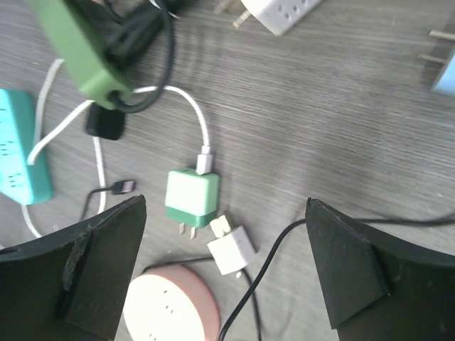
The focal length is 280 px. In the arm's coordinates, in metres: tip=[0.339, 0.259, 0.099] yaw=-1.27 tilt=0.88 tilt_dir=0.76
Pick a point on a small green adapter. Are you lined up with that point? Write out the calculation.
Small green adapter: at (192, 192)
Spot straight below the gripper: (275, 181)
Gap right in the picture: about -0.063 m
Gap up in the picture: about -0.010 m
Picture right, in the arm's axes = (cos(yaw), sin(yaw)) = (cos(-1.27), sin(-1.27)) = (0.296, -0.955)
Picture up, in the arm's axes = (-sin(yaw), cos(yaw)) = (0.955, 0.296)
Move = gap right * picture right + gap up * picture up = -0.063 * (0.296, -0.955) + (-0.010) * (0.955, 0.296) = (-0.028, 0.057) m
New position = tip + move = (0.339, 0.259) + (-0.028, 0.057) = (0.311, 0.316) m
Length of the move = sqrt((-0.028)^2 + 0.057^2) = 0.064 m
Lined up (within 0.02 m)? 0.064 >= 0.02, so no
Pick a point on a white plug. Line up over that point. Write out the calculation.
White plug: at (232, 250)
Spot straight below the gripper: (275, 181)
Gap right in the picture: about -0.028 m
Gap up in the picture: about -0.055 m
Picture right, in the arm's axes = (cos(yaw), sin(yaw)) = (cos(-1.27), sin(-1.27)) = (0.296, -0.955)
Picture up, in the arm's axes = (-sin(yaw), cos(yaw)) = (0.955, 0.296)
Move = gap right * picture right + gap up * picture up = -0.028 * (0.296, -0.955) + (-0.055) * (0.955, 0.296) = (-0.061, 0.010) m
New position = tip + move = (0.339, 0.259) + (-0.061, 0.010) = (0.278, 0.269) m
Length of the move = sqrt((-0.061)^2 + 0.010^2) = 0.062 m
Lined up before the move (within 0.02 m)? 0.062 >= 0.02, so no
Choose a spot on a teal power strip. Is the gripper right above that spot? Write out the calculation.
Teal power strip: at (24, 182)
Spot straight below the gripper: (275, 181)
Gap right in the picture: about -0.316 m
Gap up in the picture: about -0.021 m
Picture right, in the arm's axes = (cos(yaw), sin(yaw)) = (cos(-1.27), sin(-1.27)) = (0.296, -0.955)
Picture up, in the arm's axes = (-sin(yaw), cos(yaw)) = (0.955, 0.296)
Move = gap right * picture right + gap up * picture up = -0.316 * (0.296, -0.955) + (-0.021) * (0.955, 0.296) = (-0.114, 0.296) m
New position = tip + move = (0.339, 0.259) + (-0.114, 0.296) = (0.225, 0.555) m
Length of the move = sqrt((-0.114)^2 + 0.296^2) = 0.317 m
Lined up (within 0.02 m)? 0.317 >= 0.02, so no
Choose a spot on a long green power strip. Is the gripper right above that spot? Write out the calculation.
Long green power strip: at (73, 35)
Spot straight below the gripper: (275, 181)
Gap right in the picture: about -0.157 m
Gap up in the picture: about 0.120 m
Picture right, in the arm's axes = (cos(yaw), sin(yaw)) = (cos(-1.27), sin(-1.27)) = (0.296, -0.955)
Picture up, in the arm's axes = (-sin(yaw), cos(yaw)) = (0.955, 0.296)
Move = gap right * picture right + gap up * picture up = -0.157 * (0.296, -0.955) + 0.120 * (0.955, 0.296) = (0.068, 0.185) m
New position = tip + move = (0.339, 0.259) + (0.068, 0.185) = (0.407, 0.444) m
Length of the move = sqrt(0.068^2 + 0.185^2) = 0.197 m
Lined up (within 0.02 m)? 0.197 >= 0.02, so no
